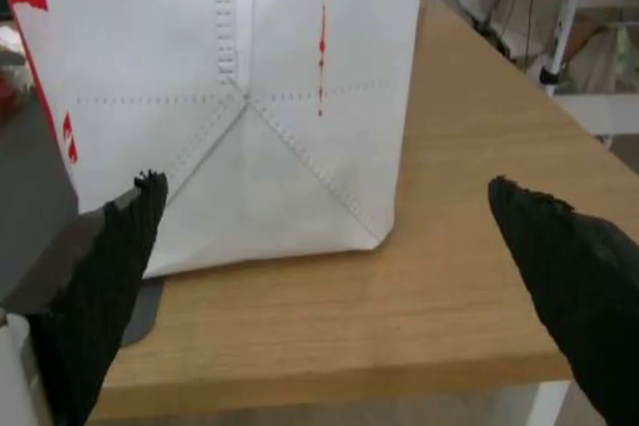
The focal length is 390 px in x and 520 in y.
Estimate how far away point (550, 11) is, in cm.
150.7
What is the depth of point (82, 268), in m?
0.080
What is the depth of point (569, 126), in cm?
39.7
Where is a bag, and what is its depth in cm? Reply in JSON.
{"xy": [219, 41], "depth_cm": 20.5}
